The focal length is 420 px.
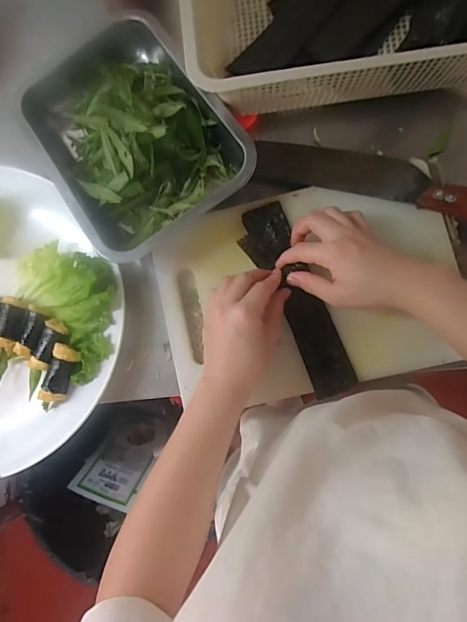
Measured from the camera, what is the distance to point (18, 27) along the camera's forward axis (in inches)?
21.83

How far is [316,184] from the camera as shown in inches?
18.30

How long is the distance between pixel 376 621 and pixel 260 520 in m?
0.077

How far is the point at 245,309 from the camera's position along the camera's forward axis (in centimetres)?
38.0

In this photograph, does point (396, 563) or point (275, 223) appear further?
point (275, 223)

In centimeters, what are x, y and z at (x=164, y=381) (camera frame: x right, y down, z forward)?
(-7.6, 7.8, 46.4)

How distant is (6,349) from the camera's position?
45.9 centimetres

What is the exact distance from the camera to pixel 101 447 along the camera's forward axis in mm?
1012

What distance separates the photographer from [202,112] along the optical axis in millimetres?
455

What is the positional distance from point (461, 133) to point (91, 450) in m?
0.951

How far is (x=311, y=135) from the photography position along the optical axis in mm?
487

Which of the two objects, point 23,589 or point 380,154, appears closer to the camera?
point 380,154

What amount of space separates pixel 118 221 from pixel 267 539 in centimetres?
36.1

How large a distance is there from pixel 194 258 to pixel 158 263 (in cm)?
4.0

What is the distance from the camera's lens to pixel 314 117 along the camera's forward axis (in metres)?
0.498

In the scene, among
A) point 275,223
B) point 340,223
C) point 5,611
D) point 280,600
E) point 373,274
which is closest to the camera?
point 280,600

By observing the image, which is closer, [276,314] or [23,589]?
[276,314]

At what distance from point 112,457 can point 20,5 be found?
0.862 m

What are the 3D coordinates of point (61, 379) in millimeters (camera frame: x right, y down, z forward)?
(-184, 73, 446)

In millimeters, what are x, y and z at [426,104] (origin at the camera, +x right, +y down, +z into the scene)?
(215, -231, 482)

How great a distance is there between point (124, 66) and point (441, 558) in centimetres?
53.0

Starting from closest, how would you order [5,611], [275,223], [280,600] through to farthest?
[280,600], [275,223], [5,611]

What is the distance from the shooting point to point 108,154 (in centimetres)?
44.7
